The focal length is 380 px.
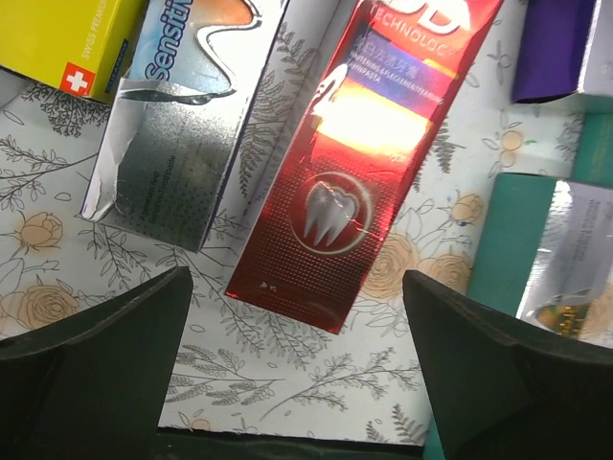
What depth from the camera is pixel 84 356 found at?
3.06 inches

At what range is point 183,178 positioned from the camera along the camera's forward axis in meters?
0.144

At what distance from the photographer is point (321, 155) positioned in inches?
5.81

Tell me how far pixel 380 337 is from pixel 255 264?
0.105 m

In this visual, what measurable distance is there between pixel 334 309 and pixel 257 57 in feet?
0.347

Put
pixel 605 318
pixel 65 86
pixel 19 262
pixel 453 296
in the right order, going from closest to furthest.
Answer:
pixel 453 296, pixel 65 86, pixel 19 262, pixel 605 318

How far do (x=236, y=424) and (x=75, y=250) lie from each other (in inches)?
5.10

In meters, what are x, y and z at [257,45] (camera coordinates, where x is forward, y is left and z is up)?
(0.137, 0.015, 0.069)

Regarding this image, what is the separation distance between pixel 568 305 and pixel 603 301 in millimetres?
84

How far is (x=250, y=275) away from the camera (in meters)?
0.153

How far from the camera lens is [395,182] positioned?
6.05 inches

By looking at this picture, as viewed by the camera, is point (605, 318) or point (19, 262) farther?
point (605, 318)

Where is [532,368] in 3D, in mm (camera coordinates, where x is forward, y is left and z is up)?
(67, -42, -24)

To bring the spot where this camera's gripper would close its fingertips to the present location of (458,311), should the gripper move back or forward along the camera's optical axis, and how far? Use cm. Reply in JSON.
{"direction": "back", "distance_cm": 5.1}

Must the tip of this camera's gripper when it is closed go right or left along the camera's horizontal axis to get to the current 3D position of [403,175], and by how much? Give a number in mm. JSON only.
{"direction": "right", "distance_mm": 44}

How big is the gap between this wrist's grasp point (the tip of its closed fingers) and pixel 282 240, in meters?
0.017

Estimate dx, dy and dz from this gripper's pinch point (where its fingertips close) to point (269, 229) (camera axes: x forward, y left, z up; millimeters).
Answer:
(1, 10, 20)

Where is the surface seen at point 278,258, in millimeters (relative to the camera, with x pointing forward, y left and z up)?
(154, 8, -10)

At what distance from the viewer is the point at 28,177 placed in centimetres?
17.0

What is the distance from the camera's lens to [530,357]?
68 millimetres

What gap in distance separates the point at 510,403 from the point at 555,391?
1.5 cm

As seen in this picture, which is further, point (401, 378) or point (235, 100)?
point (401, 378)

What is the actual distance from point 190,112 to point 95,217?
0.053m

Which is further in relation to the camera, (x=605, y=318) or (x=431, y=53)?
(x=605, y=318)

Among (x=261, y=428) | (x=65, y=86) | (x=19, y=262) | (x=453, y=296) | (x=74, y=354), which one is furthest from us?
(x=261, y=428)

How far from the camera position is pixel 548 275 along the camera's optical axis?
0.181 metres

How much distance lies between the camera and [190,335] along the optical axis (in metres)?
0.200
